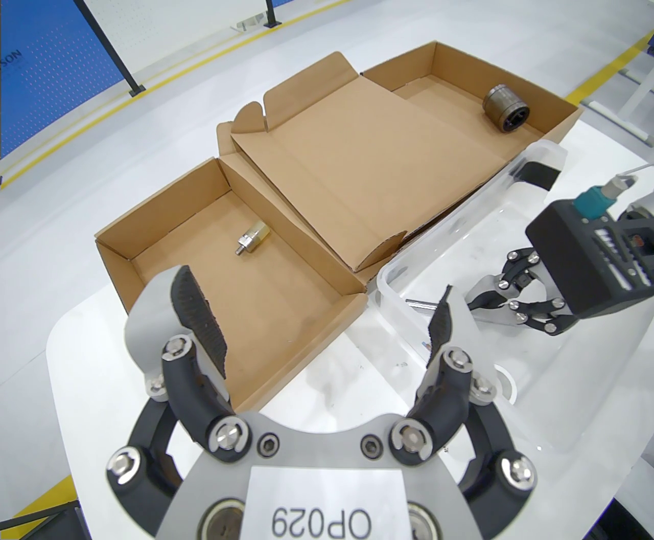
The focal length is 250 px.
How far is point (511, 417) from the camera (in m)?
0.181
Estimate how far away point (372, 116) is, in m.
0.388
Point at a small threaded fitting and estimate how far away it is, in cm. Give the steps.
Position in the image: (252, 238)
Opposite edges: (236, 254), (266, 225)
Size in pixels = √((266 − 236)² + (254 − 225)²) = 42 px
Real size ≈ 6.1 cm
Depth = focal length × real size / size in pixels = 250 × 6.1 / 42 = 36.3 cm
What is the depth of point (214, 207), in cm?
41.5
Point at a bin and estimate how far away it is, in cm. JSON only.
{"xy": [396, 267], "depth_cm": 24.3}
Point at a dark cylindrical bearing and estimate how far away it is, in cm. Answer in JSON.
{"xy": [506, 109], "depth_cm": 39.6}
